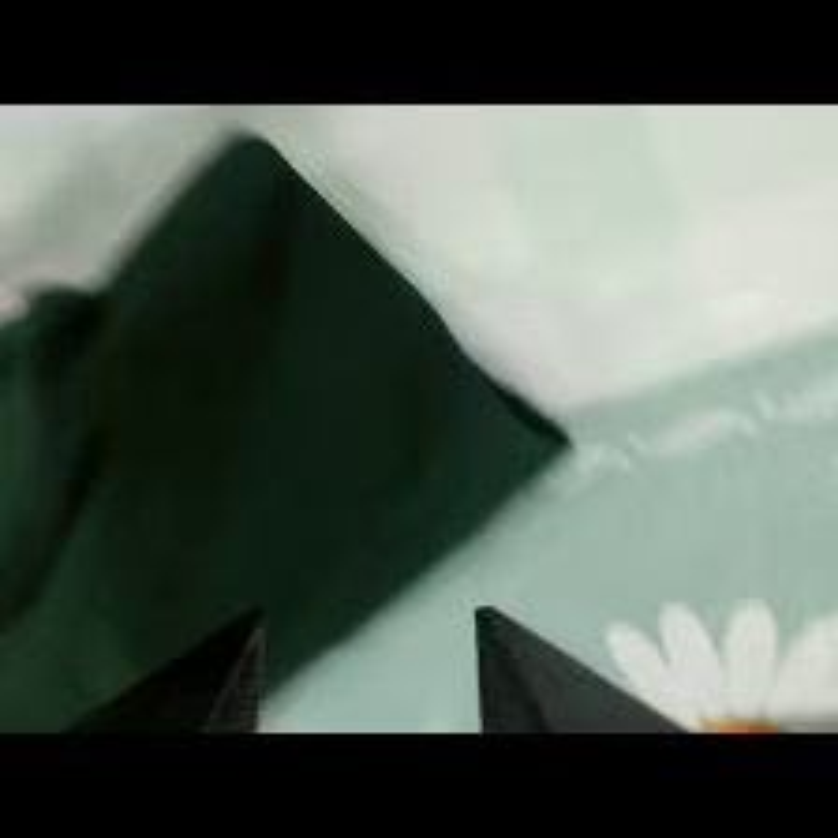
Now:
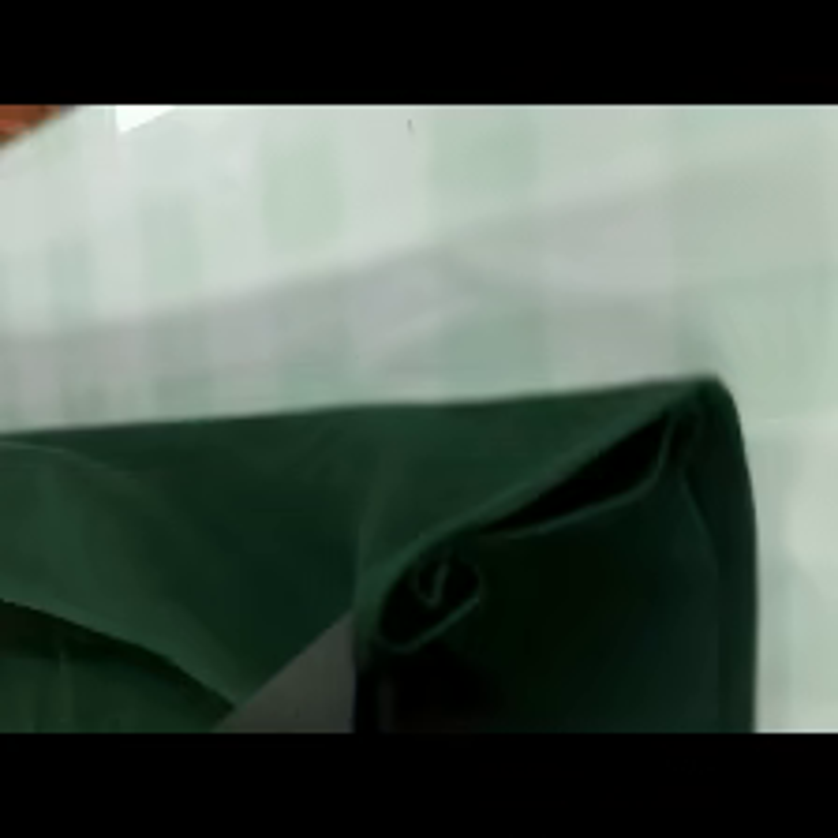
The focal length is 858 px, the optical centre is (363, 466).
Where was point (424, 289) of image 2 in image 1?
out of view
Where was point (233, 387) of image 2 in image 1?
out of view
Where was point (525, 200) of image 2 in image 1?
out of view
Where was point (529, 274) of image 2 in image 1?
out of view
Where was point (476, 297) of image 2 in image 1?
out of view
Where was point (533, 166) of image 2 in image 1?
out of view
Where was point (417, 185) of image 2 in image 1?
out of view
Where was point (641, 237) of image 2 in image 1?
out of view
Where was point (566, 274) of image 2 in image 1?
out of view
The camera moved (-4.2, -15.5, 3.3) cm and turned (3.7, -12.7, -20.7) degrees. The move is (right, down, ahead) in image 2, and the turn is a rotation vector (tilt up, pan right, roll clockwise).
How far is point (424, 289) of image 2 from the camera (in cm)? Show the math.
In image 1: out of view, so can't triangulate
Depth by eye: about 29.7 cm
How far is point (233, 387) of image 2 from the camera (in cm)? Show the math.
In image 1: out of view, so can't triangulate
Depth by eye: about 36.3 cm
